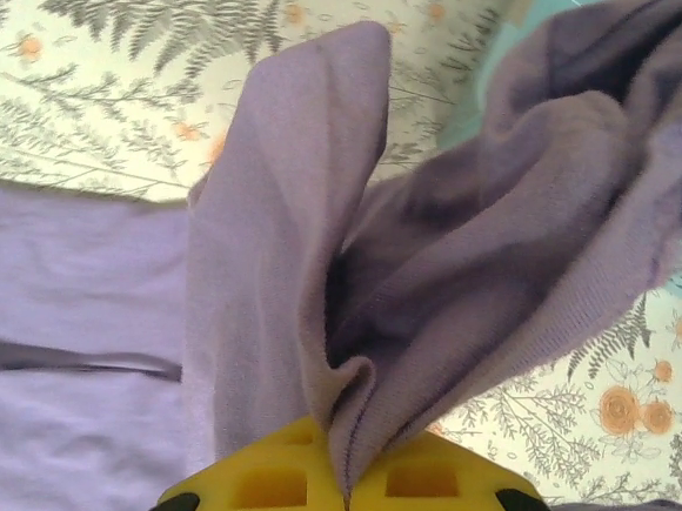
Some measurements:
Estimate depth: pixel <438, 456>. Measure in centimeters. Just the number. 7.2
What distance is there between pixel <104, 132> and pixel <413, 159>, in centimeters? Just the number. 22.0
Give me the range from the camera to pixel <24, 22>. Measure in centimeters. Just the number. 29.8
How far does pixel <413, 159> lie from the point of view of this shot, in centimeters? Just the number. 35.6
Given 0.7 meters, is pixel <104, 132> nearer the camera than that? yes
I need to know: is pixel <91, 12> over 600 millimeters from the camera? no
